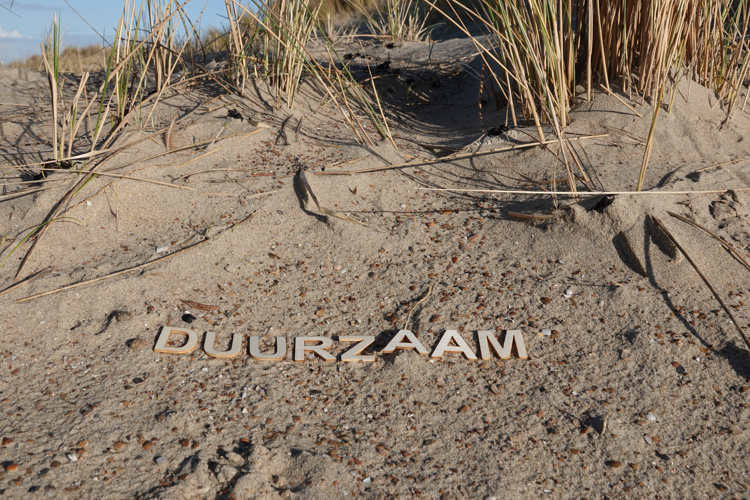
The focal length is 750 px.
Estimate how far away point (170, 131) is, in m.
1.371
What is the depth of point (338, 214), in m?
1.277
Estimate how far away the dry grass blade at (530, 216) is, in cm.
122.0
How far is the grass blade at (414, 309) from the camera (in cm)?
95.7
